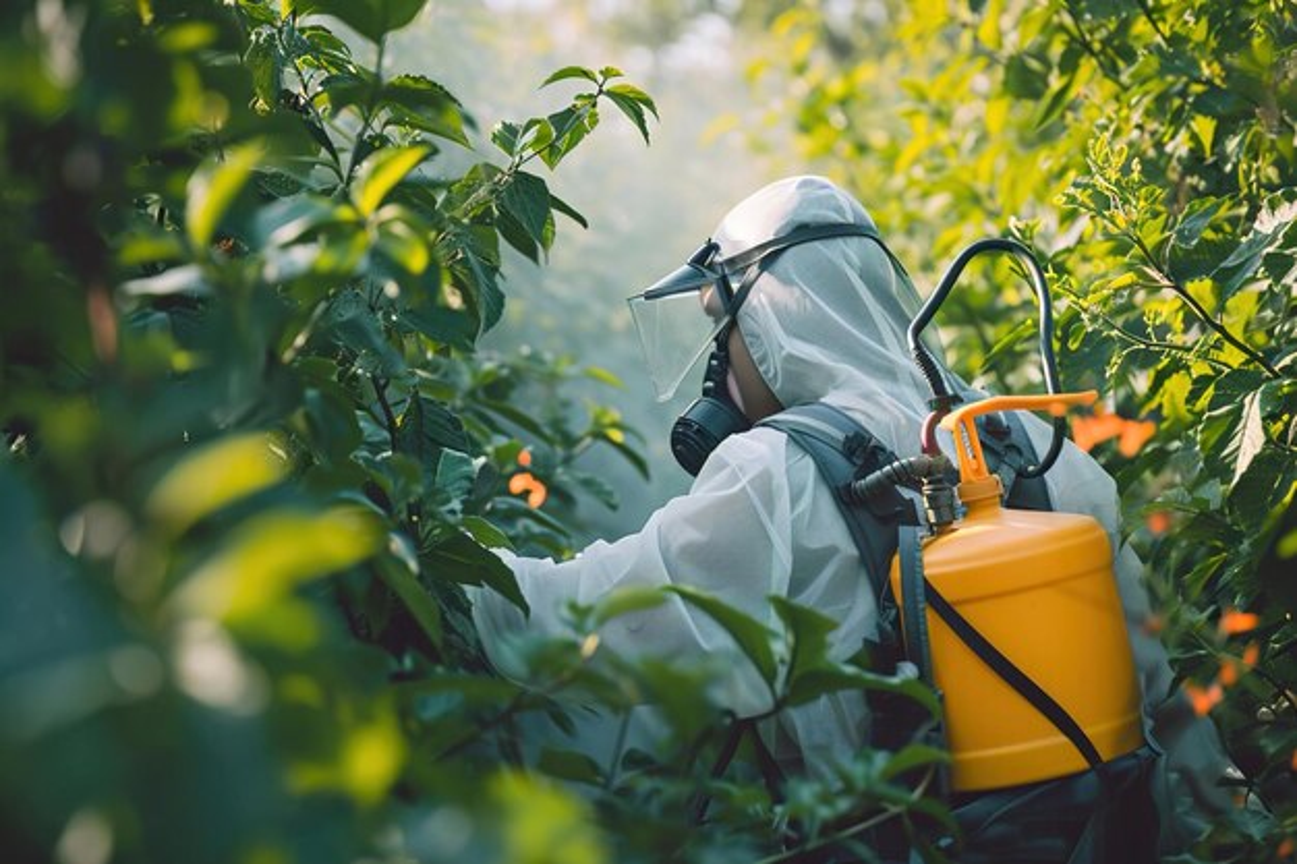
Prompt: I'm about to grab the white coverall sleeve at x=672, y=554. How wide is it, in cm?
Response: The real width of the white coverall sleeve at x=672, y=554 is roughly 20.5cm.

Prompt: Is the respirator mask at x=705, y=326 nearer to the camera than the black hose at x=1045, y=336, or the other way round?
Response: The black hose at x=1045, y=336 and the respirator mask at x=705, y=326 differ in depth, and the closer of them is the black hose.

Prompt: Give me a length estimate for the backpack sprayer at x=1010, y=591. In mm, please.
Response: At full length, the backpack sprayer at x=1010, y=591 measures close to 456mm.

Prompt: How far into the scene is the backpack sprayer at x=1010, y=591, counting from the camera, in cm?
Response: Along the camera's viewing axis, the backpack sprayer at x=1010, y=591 is 187.0cm out.

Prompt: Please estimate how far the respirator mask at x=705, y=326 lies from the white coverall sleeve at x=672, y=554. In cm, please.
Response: The straight-line distance between the respirator mask at x=705, y=326 and the white coverall sleeve at x=672, y=554 is 47.7cm.

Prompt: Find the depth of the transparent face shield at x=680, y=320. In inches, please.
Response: In camera coordinates, the transparent face shield at x=680, y=320 has a depth of 101.2in.

